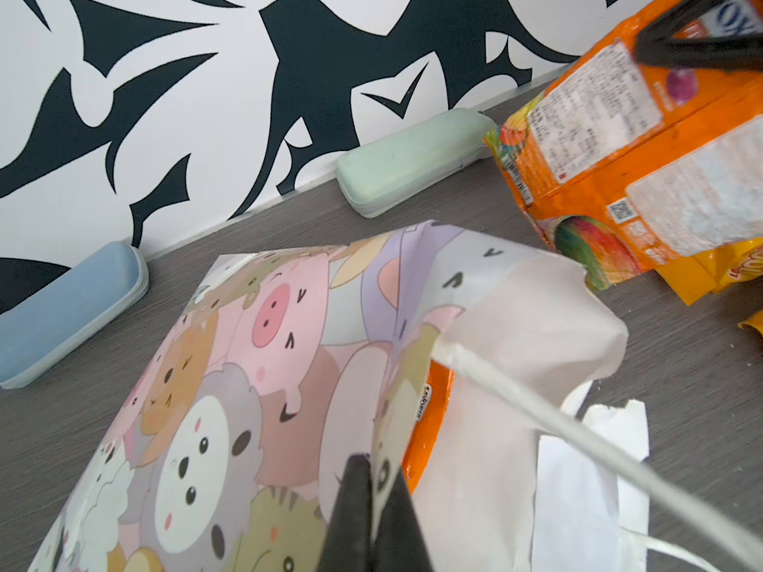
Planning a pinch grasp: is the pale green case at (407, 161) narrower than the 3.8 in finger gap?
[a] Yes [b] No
[a] Yes
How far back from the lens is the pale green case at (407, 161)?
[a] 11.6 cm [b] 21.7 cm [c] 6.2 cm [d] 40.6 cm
[d] 40.6 cm
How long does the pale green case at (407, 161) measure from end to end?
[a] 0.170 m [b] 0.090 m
[a] 0.170 m
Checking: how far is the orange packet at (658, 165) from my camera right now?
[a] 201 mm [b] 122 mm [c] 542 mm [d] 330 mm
[a] 201 mm
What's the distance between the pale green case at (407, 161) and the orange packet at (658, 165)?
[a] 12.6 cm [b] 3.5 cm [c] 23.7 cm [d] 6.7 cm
[c] 23.7 cm
